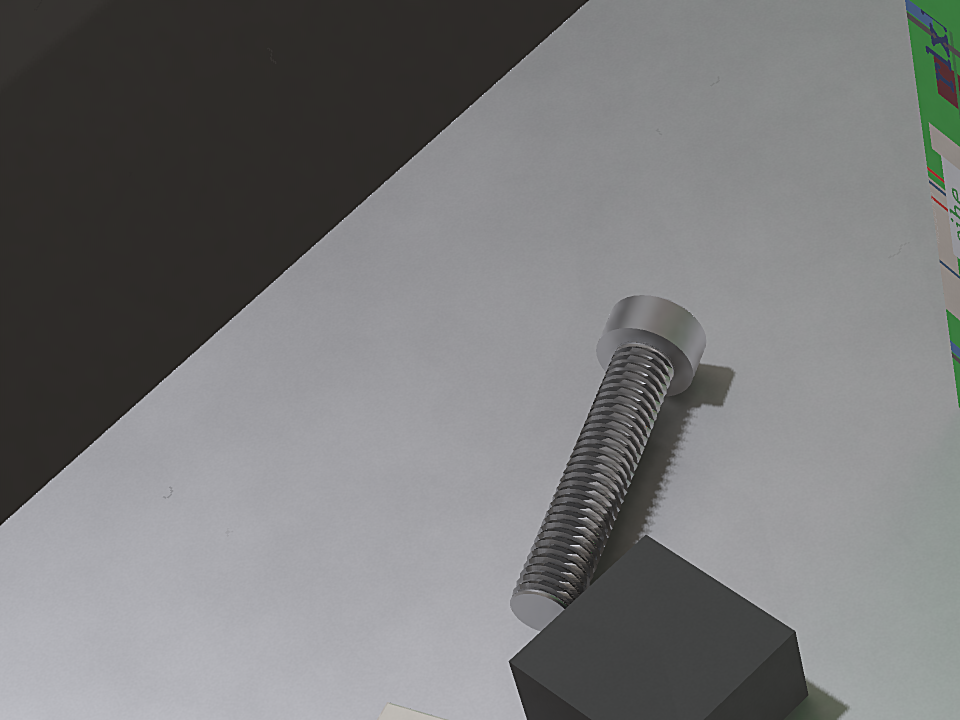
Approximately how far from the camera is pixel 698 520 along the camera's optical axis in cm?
75.7

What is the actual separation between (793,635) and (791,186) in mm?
165

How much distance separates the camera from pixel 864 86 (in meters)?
0.846

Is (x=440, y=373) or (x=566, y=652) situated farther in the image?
(x=440, y=373)

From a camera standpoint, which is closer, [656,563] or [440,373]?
[656,563]

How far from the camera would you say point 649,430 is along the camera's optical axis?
76.4cm

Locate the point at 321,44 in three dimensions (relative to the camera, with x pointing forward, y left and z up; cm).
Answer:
(121.1, 6.0, 12.0)

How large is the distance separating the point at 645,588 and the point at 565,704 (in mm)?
34

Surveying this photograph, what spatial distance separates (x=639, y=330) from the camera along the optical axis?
769 mm

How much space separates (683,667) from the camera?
69.9cm

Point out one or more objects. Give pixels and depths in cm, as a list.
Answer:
- bolt (608,449): 75.2 cm

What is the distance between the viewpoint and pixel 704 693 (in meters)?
0.693

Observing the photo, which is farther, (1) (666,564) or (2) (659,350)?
(2) (659,350)

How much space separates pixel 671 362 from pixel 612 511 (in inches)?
1.81

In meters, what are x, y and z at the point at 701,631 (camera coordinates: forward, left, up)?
(0.705, -0.049, -0.060)

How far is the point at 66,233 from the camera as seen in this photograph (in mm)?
1151

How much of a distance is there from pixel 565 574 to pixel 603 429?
4.2 cm

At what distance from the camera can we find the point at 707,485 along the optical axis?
0.764m
